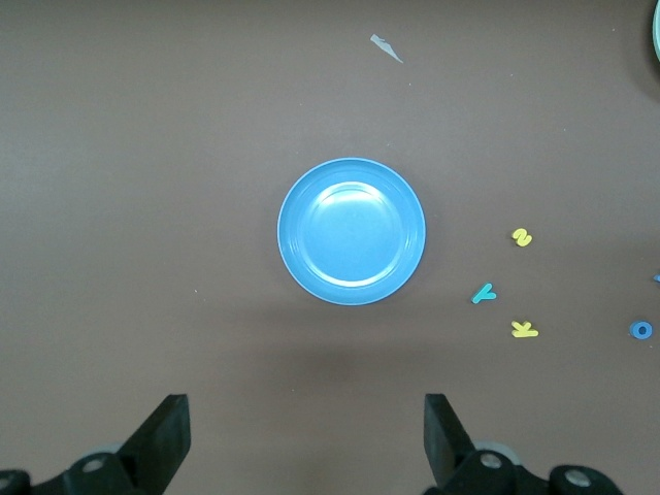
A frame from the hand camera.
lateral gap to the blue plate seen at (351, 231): right 3.4 centimeters
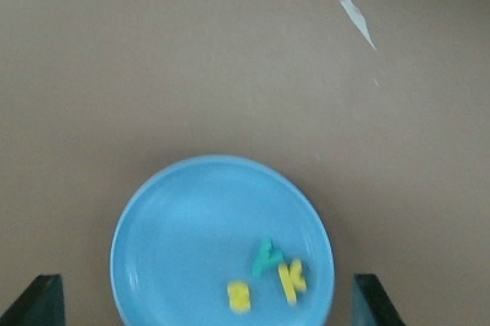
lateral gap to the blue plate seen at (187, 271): left 3.8 centimeters
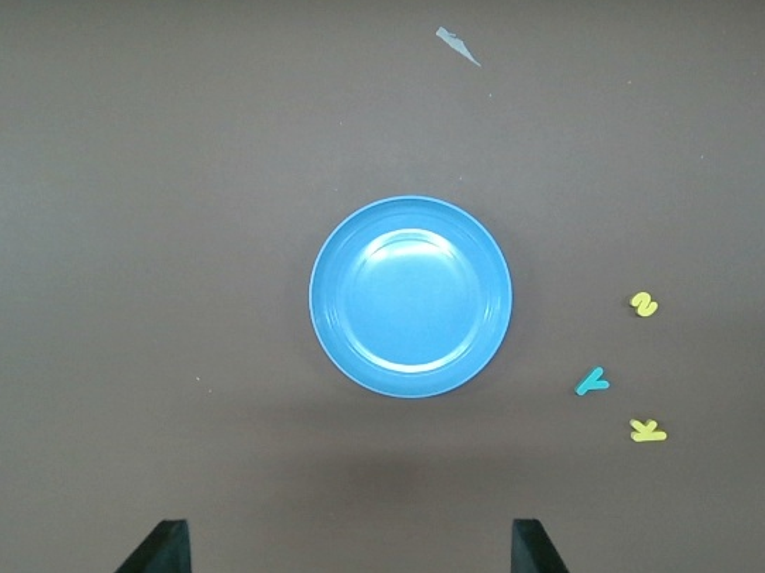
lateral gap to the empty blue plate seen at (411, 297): right 3.4 centimeters
